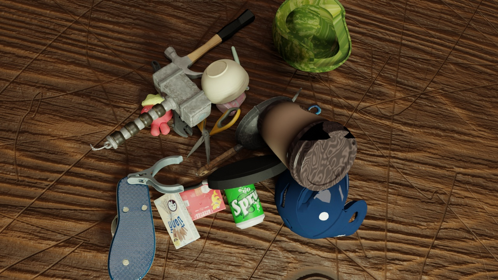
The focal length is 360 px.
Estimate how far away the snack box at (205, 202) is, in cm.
103.6
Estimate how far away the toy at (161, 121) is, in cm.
105.4
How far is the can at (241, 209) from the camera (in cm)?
103.0
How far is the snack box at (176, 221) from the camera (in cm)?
98.7
